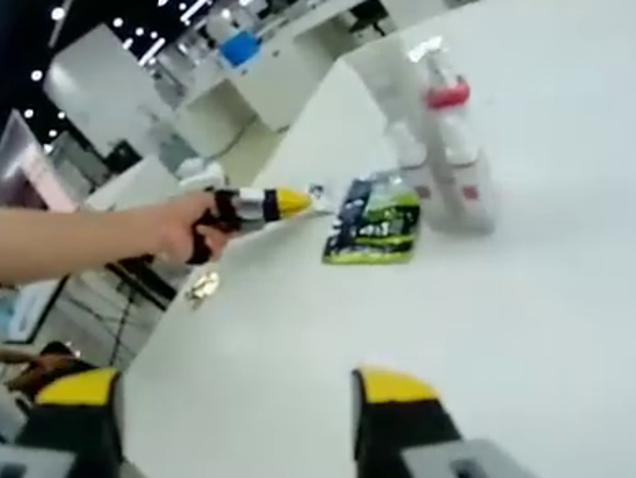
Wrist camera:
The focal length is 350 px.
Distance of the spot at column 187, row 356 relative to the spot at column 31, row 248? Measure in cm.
24.1 cm
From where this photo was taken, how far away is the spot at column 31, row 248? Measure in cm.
26.8 cm
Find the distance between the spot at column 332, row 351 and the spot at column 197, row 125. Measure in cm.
354.1 cm
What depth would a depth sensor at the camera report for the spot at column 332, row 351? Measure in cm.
31.0 cm
